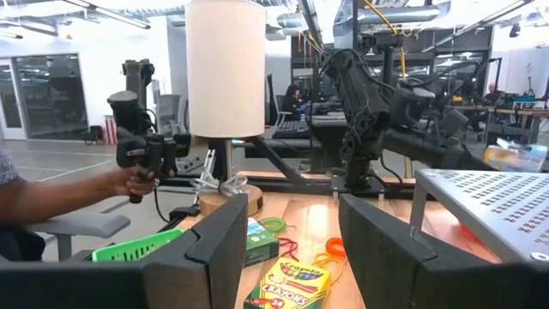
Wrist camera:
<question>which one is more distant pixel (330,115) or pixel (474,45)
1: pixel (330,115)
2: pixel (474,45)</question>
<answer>2: pixel (474,45)</answer>
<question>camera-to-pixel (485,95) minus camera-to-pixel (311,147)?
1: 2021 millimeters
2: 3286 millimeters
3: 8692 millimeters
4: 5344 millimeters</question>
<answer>2: 3286 millimeters</answer>
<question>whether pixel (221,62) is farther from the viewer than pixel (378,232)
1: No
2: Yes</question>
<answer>2: Yes</answer>
